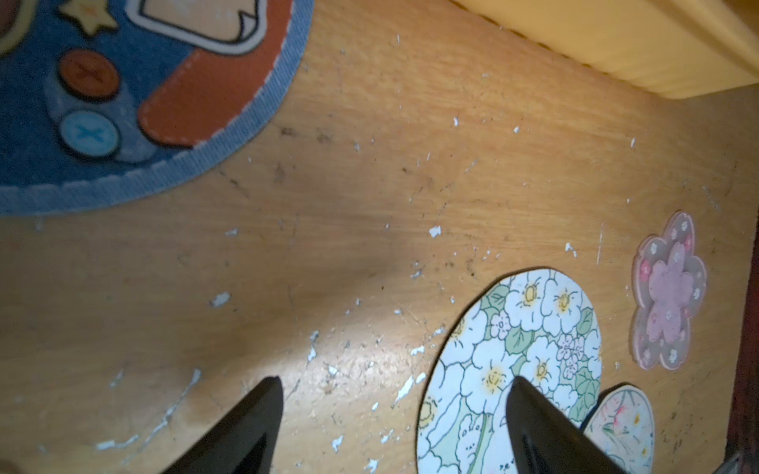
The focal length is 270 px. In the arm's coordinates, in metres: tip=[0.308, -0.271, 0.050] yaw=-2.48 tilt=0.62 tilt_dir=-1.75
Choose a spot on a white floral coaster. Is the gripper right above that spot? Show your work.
White floral coaster: pixel (513, 361)
Where the gripper would land: (347, 343)
Error right in the image ≈ 0.116 m
Error up in the image ≈ -0.035 m
Image right, in the arm's axes = (cos(yaw), sin(yaw)) = (cos(-2.48), sin(-2.48)) = (-0.789, -0.614)
Image up, in the arm's axes = (-sin(yaw), cos(yaw)) = (0.614, -0.789)
Move = error right × image right + error up × image up = 0.116 × (-0.789, -0.614) + (-0.035) × (0.614, -0.789) = (-0.113, -0.044) m
Target = tip + move = (0.308, -0.271) + (-0.113, -0.044) = (0.195, -0.315) m
Distance to move = √((-0.113)² + (-0.044)²) = 0.121 m
Lined up (within 0.02 m)? 0.121 ≥ 0.02, so no
